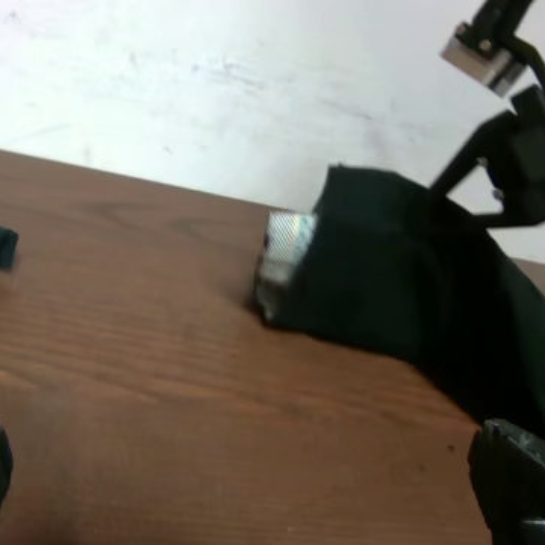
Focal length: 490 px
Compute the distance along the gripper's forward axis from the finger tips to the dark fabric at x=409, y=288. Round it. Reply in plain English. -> Estimated 27 centimetres.
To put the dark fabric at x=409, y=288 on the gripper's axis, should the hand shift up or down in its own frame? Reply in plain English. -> It's down.
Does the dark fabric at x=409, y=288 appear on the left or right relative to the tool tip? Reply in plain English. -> Right, as far as I can tell.
